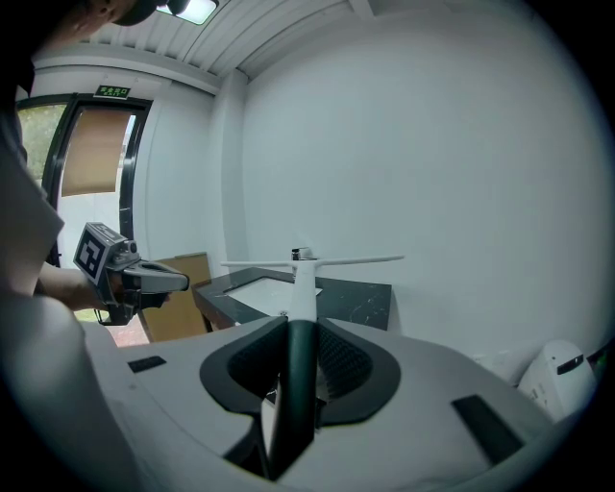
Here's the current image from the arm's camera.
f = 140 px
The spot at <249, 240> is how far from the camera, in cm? About 112.3 cm.
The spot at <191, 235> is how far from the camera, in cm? About 107.0 cm.
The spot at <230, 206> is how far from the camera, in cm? About 101.0 cm.
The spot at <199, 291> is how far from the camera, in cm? About 63.7 cm.
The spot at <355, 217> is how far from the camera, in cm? About 67.0 cm.
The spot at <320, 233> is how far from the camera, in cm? About 78.2 cm.
